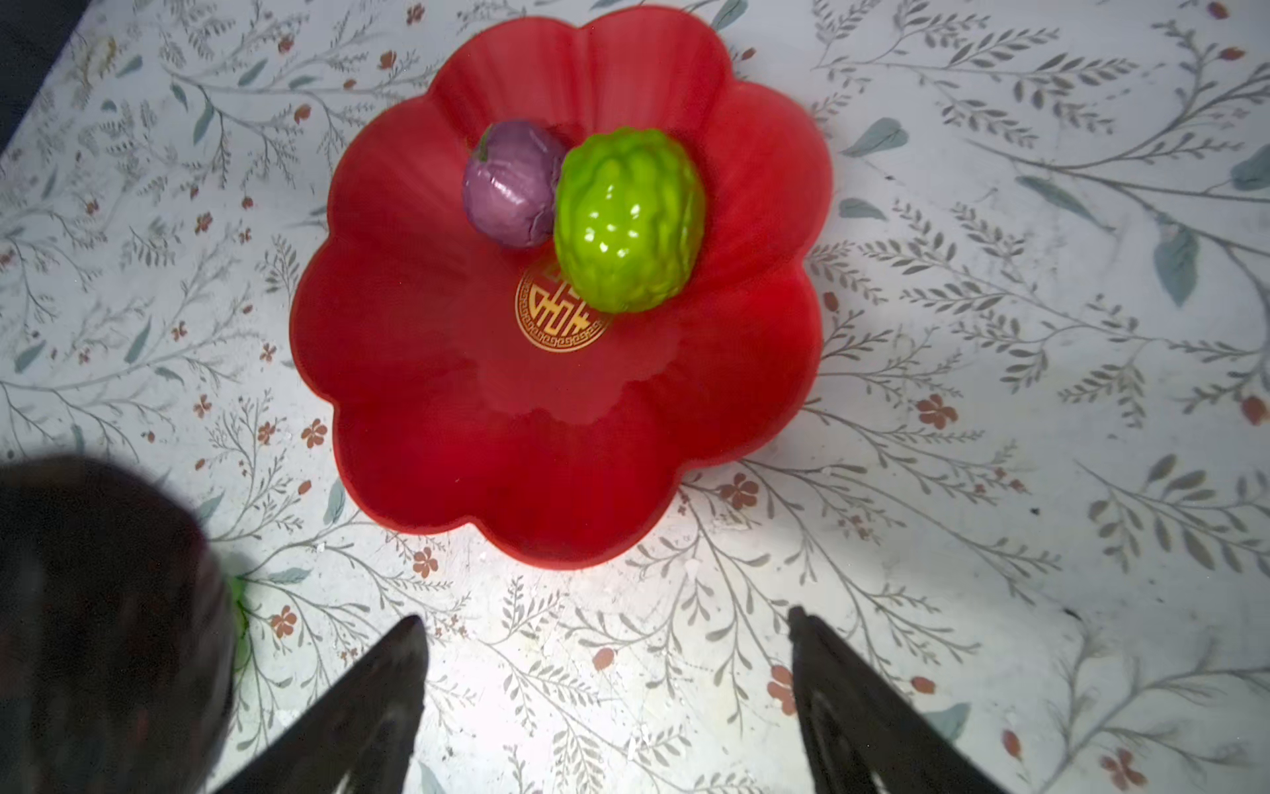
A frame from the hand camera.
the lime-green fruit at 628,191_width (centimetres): 6
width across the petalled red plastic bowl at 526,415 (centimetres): 24
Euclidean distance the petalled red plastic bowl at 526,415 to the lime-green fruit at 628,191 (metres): 0.12
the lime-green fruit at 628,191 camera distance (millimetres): 171
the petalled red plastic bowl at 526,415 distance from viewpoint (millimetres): 235
